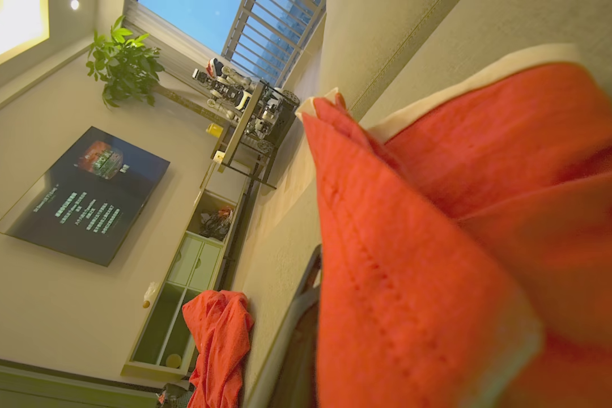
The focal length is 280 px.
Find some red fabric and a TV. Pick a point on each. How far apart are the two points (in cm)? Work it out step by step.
Red fabric: at (217, 318), depth ≈ 39.5 cm
TV: at (73, 216), depth ≈ 211.8 cm
Offset across the image ≈ 185.1 cm
Depth offset = 211.8 - 39.5 = 172.3 cm
Straight-line distance = √(offset across the image² + depth offset²) = √(185.1² + 172.3²) = 252.9 cm
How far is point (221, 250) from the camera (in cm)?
234.7
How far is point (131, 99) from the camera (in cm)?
301.8
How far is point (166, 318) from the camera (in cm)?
193.9
